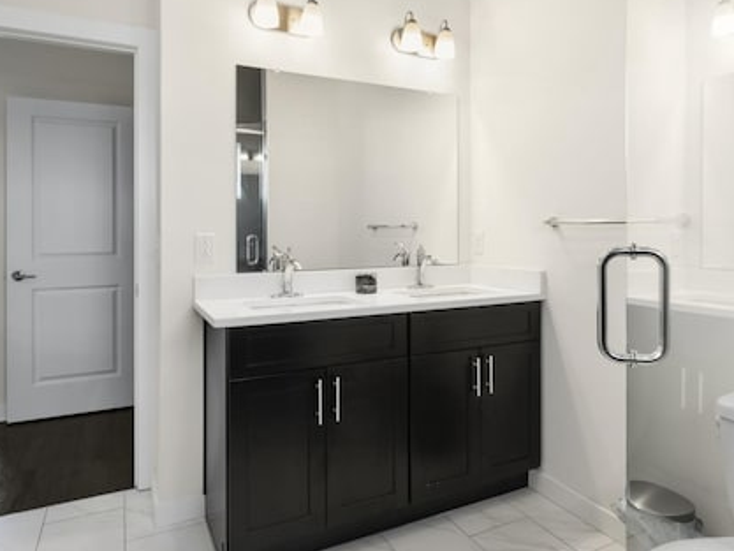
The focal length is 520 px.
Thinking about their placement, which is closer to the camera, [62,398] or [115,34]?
[115,34]

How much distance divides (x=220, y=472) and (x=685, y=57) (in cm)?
189

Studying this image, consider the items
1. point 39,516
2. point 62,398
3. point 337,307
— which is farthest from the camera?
point 62,398

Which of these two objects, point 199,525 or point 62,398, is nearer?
point 199,525

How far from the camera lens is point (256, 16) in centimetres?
227

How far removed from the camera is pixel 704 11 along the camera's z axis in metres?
1.08

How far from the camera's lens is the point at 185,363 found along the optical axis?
2272mm

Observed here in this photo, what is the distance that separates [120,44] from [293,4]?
790 millimetres

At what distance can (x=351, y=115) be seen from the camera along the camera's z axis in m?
2.57

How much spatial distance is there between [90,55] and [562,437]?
12.0 feet

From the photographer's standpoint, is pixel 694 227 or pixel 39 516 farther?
pixel 39 516

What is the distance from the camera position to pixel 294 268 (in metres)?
2.41

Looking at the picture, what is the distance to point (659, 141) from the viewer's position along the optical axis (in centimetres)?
129

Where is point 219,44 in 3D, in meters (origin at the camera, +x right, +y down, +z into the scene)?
(-0.64, -1.01, 2.26)

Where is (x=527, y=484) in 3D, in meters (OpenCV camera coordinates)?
(0.76, 0.98, 2.51)

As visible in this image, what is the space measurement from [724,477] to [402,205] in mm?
1874

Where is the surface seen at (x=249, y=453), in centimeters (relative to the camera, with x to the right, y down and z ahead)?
(-39, 60, 185)

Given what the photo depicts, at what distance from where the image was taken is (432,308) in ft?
7.05

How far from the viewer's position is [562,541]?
6.84 ft

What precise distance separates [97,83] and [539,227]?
10.0 feet

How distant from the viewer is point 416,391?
214 centimetres

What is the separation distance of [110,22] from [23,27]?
12.7 inches

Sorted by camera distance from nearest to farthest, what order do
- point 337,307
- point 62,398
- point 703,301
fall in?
point 703,301 → point 337,307 → point 62,398
